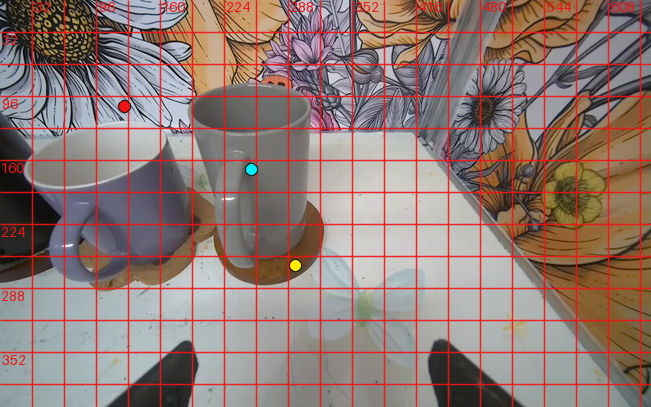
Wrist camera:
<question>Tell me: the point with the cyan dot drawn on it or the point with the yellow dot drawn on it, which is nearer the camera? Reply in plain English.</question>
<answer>The closer one is the point with the cyan dot drawn on it.</answer>
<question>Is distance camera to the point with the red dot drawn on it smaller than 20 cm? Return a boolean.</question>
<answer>False</answer>
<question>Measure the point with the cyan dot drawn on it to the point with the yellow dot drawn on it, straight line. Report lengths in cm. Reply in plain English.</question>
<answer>roughly 10.1 cm</answer>
